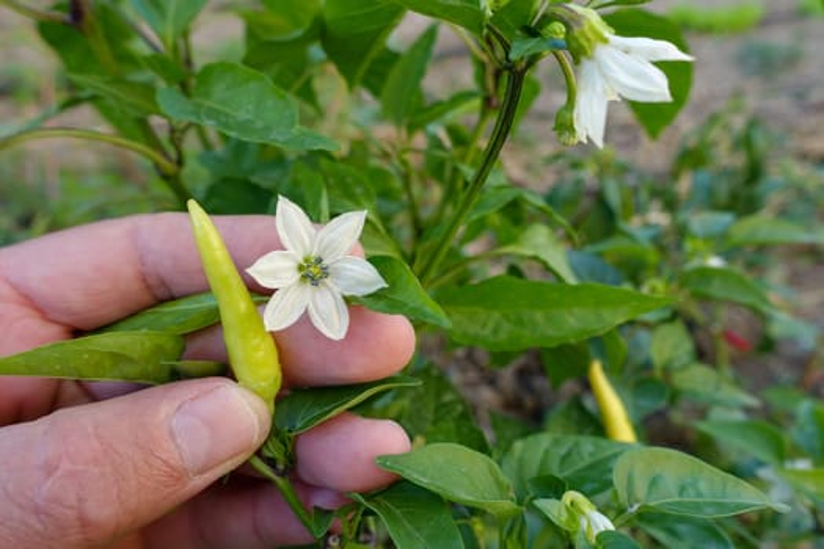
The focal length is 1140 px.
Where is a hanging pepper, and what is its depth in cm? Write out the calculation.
Location: (237, 312)
Edges: (190, 199), (273, 408)
Span in the image = sqrt((273 - 190)**2 + (408 - 199)**2) = 225 px
Real span ~ 4.3 cm
Distance from the camera = focal length * real span / span in the image = 1140 * 4.3 / 225 = 21.8 cm
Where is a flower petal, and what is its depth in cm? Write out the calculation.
Location: (590, 104)
Edges: (589, 60), (592, 141)
Span in the image = sqrt((592 - 589)**2 + (141 - 60)**2) = 81 px
Real span ~ 1.5 cm
Distance from the camera = focal length * real span / span in the image = 1140 * 1.5 / 81 = 21.1 cm
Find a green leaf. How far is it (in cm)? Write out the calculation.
Location: (539, 312)
Edges: (449, 316), (669, 301)
Span in the image = sqrt((669 - 449)**2 + (316 - 301)**2) = 221 px
Real span ~ 4.7 cm
Distance from the camera = focal length * real span / span in the image = 1140 * 4.7 / 221 = 24.2 cm
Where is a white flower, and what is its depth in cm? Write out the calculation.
Location: (314, 270)
Edges: (313, 323), (320, 228)
Span in the image = sqrt((320 - 313)**2 + (323 - 228)**2) = 95 px
Real span ~ 1.9 cm
Distance from the camera = focal length * real span / span in the image = 1140 * 1.9 / 95 = 22.8 cm
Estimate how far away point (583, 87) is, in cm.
20.7
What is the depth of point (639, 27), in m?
0.244
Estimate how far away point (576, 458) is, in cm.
24.3
